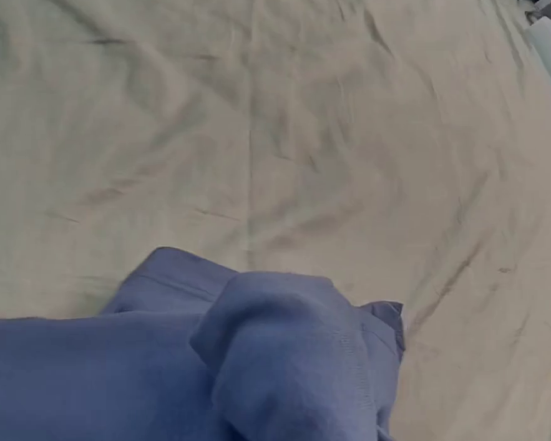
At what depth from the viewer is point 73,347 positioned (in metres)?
0.145

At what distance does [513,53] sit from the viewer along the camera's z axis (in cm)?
49.8

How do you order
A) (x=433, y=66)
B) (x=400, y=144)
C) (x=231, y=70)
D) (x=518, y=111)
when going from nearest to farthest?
(x=231, y=70)
(x=400, y=144)
(x=433, y=66)
(x=518, y=111)

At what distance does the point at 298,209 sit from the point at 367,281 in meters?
0.065

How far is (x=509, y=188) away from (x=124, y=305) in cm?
37.6

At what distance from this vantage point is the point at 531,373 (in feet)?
0.815

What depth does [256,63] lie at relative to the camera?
262 millimetres

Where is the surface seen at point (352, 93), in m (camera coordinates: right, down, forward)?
(0.060, -0.109, 0.286)

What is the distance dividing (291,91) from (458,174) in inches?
6.74

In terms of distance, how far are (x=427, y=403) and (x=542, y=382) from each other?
0.165m

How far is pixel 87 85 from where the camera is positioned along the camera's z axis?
20.9 cm

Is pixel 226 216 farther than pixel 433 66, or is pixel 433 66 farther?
pixel 433 66

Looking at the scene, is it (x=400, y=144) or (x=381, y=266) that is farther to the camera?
(x=400, y=144)

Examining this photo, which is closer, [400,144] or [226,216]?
[226,216]

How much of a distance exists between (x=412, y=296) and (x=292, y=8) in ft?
0.919

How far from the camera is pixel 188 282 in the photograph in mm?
186

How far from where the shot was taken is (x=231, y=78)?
248 millimetres

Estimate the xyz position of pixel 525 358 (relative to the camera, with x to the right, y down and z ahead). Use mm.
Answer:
(230, 121, 252)

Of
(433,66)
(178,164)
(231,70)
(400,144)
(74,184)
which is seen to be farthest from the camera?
(433,66)

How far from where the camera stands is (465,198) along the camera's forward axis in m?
0.293

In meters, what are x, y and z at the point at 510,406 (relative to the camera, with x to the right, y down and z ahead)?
(0.199, 0.155, 0.226)

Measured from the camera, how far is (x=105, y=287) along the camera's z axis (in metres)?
0.171

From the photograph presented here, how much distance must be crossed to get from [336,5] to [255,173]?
23.8 centimetres
